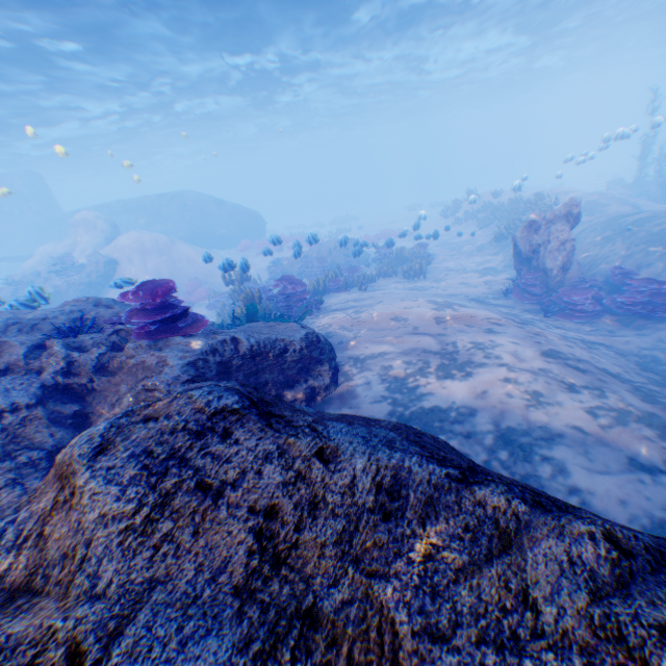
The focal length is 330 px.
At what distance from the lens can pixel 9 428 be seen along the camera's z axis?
3404 mm

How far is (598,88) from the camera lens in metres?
62.7

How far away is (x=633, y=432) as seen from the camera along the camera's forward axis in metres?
3.90

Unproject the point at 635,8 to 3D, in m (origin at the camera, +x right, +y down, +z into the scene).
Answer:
(22.50, -24.12, 24.78)

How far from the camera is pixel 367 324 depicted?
758 cm

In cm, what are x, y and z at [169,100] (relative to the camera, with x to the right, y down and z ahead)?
(-1269, -1801, 2578)

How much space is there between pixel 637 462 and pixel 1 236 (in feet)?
154

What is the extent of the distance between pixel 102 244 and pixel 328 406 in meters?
25.5

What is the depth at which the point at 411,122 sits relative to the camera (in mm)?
60656

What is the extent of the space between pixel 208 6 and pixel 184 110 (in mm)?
16815

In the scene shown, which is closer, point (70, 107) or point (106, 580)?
point (106, 580)

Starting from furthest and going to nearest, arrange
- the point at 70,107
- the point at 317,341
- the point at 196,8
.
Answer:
the point at 70,107, the point at 196,8, the point at 317,341

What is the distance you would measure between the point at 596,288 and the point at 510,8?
72.5 feet

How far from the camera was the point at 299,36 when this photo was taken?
63.3 feet

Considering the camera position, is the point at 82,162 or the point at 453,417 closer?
the point at 453,417

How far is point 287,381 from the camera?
5.00 metres

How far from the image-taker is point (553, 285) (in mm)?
10297

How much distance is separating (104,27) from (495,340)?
2108cm

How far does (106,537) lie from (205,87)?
31255 millimetres

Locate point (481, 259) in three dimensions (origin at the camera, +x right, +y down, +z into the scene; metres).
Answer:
(7.40, -3.66, 16.62)

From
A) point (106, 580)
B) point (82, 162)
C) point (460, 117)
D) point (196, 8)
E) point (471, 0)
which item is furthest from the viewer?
point (460, 117)

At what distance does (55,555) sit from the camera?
117 centimetres

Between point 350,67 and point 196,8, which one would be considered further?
point 350,67
